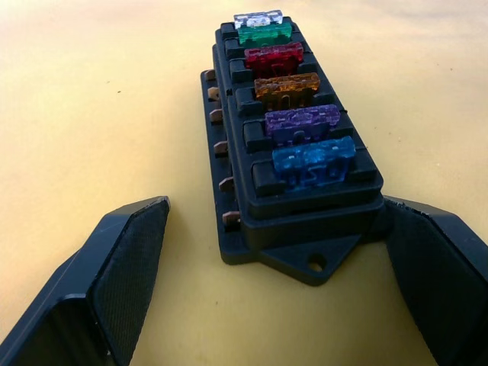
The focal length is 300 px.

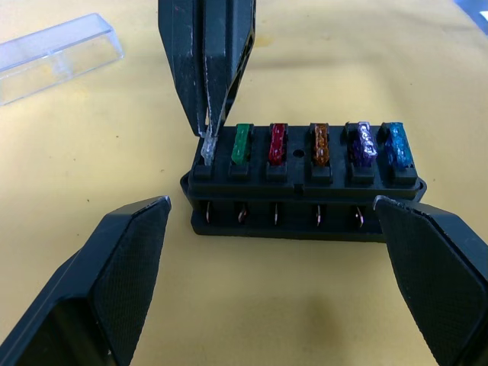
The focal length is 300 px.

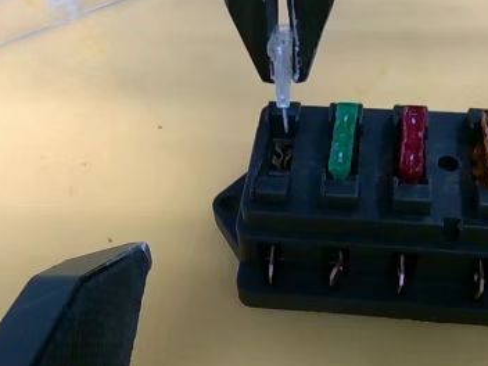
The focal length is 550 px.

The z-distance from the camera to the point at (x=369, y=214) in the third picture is 11.4cm.
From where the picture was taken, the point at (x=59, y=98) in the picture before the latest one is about 20.3cm away.
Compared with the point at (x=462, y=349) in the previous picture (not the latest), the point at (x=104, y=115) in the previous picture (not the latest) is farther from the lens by 12.8cm.
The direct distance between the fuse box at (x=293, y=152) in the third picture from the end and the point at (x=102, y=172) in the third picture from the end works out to 8.1cm.
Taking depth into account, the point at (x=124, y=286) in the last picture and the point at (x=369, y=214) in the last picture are 5.4cm apart.
